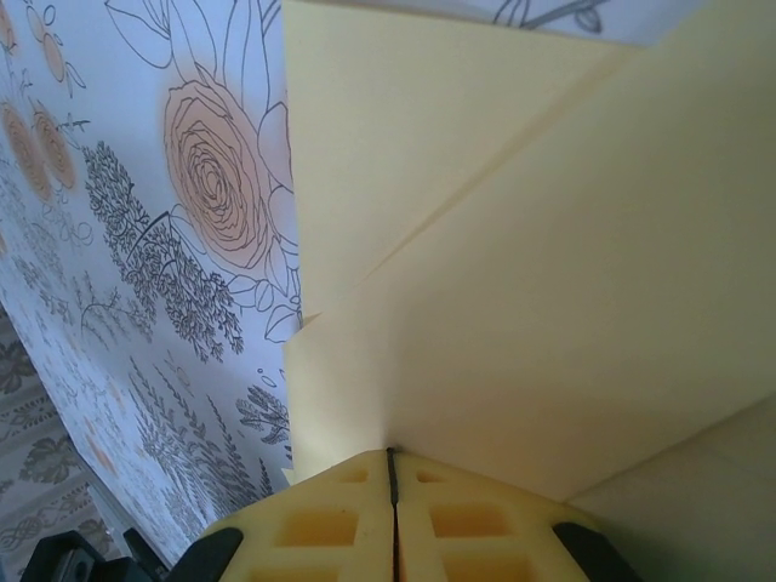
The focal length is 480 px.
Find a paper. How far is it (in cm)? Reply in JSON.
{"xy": [577, 320], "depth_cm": 5.5}
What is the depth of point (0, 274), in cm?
38.7
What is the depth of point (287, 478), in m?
0.135
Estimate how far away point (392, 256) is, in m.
0.071
